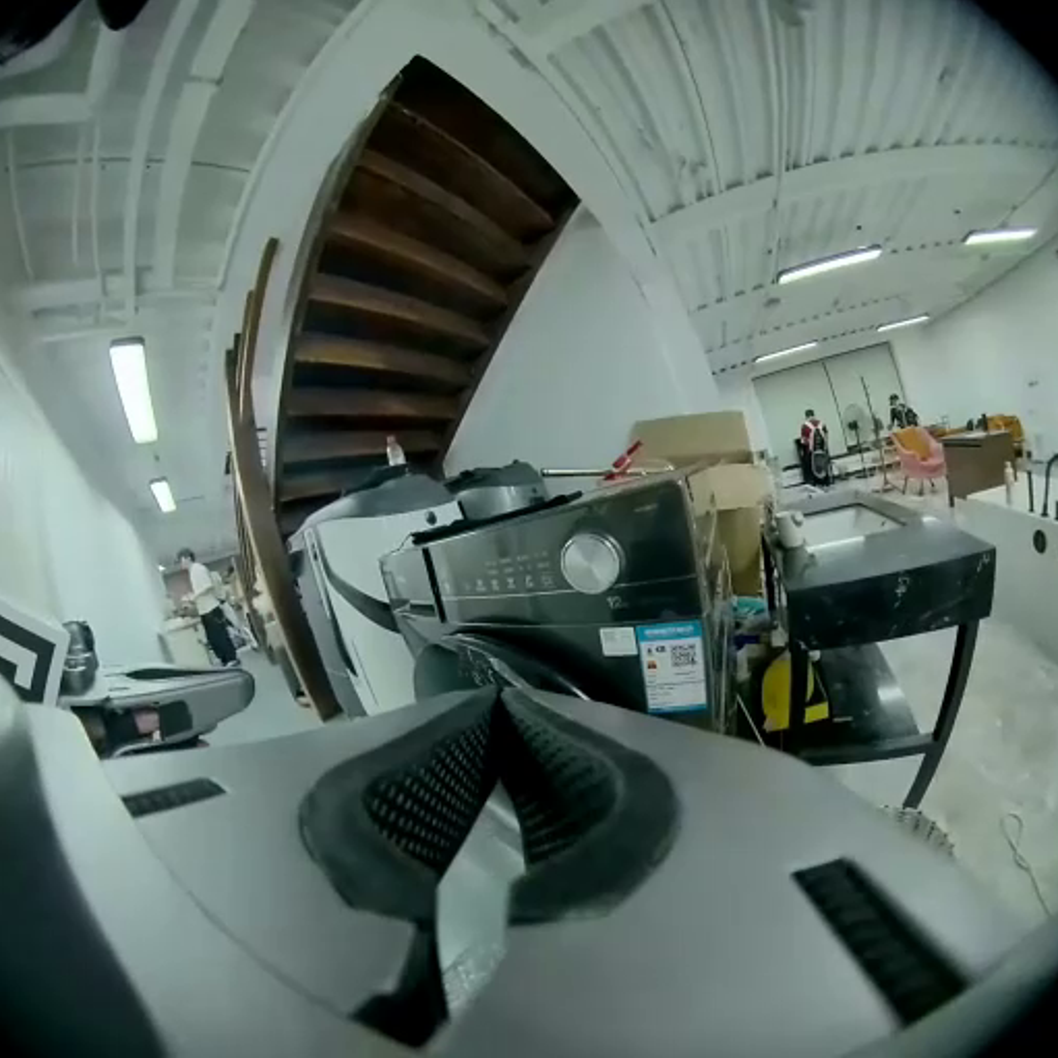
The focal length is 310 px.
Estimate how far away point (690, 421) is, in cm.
141.5
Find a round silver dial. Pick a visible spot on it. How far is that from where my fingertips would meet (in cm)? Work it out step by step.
Where the fingertips would meet: at (474, 681), depth ≈ 10.7 cm
Round silver dial: at (589, 562), depth ≈ 33.9 cm
Ahead = object depth - fingertip depth = 33.9 - 10.7 = 23.2 cm
Right of the fingertips ≈ 11.2 cm
Down from the fingertips ≈ -2.1 cm
Total distance = √(ahead² + right² + down²) = √(23.2² + 11.2² + (-2.1)²) = 25.8 cm
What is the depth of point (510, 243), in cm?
146.1
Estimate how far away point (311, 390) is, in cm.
144.4
